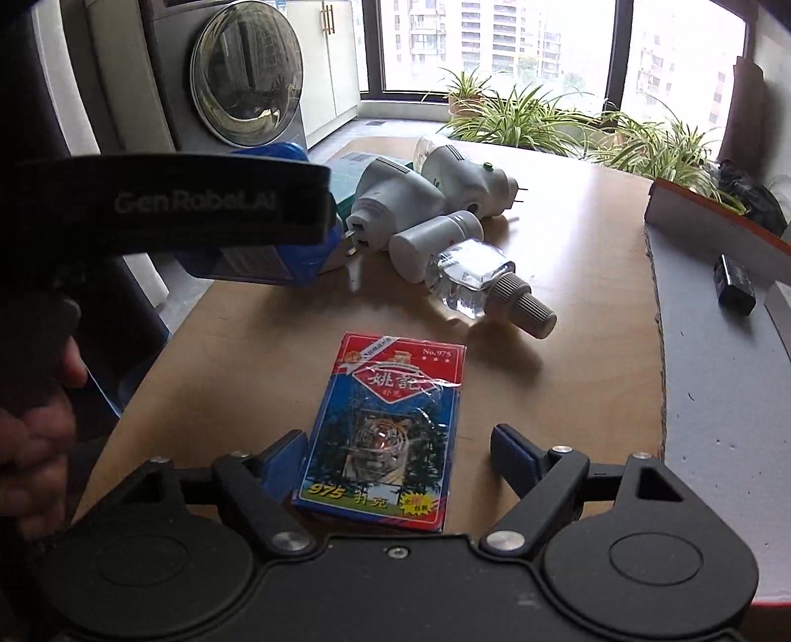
**Question:** How far is the card pack at (x=380, y=453) from where the picture was taken?
**Answer:** Roughly 138 millimetres from the viewpoint.

**Question:** Could you tell me the width of the card pack at (x=380, y=453)?
**Answer:** Best guess: 57 millimetres.

